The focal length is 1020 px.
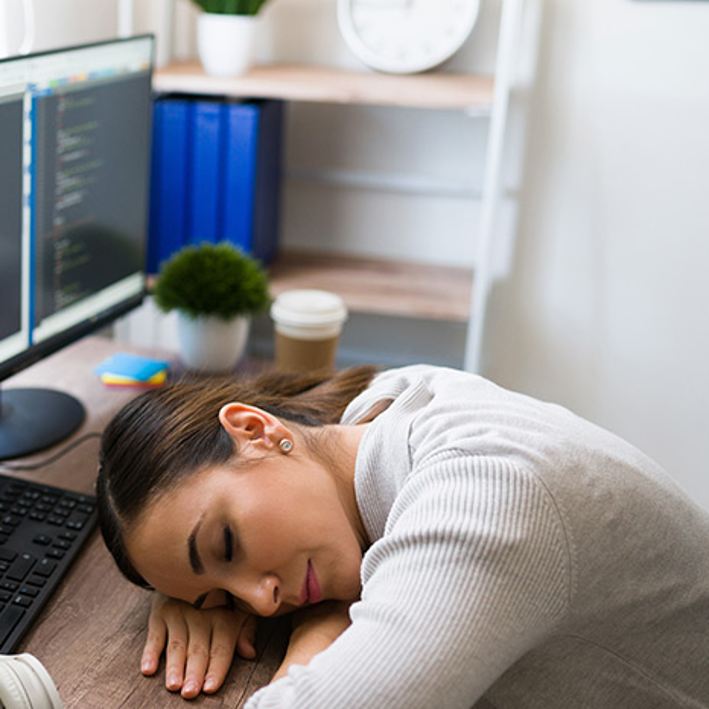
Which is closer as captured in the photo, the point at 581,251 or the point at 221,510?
the point at 221,510

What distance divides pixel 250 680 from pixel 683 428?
5.30 ft

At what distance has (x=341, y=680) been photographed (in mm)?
713

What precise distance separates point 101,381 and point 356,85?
77cm

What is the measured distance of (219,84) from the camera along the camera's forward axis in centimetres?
194

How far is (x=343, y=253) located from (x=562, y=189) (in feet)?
1.65

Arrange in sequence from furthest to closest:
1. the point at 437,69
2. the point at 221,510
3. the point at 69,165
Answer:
the point at 437,69 → the point at 69,165 → the point at 221,510

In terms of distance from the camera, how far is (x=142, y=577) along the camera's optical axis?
3.18 feet

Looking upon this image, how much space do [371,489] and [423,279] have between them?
4.04 ft

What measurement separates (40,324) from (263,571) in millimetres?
613

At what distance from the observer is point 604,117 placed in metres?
2.15

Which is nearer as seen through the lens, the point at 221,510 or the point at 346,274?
the point at 221,510

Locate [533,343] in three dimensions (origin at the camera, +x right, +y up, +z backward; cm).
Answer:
(40, 3, -232)

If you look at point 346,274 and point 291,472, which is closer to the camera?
point 291,472

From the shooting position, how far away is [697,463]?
2313 millimetres

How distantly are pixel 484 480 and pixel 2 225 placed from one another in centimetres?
73

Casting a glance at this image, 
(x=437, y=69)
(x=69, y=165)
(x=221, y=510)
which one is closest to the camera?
(x=221, y=510)

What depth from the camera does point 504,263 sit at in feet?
7.49

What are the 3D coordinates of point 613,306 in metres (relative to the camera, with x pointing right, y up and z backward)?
(0.57, 0.11, -2.26)

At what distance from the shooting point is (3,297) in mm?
1268

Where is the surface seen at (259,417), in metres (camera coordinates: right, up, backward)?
(-0.09, -0.06, -0.98)

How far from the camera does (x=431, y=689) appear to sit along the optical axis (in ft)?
2.31

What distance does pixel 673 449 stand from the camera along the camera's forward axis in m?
2.31
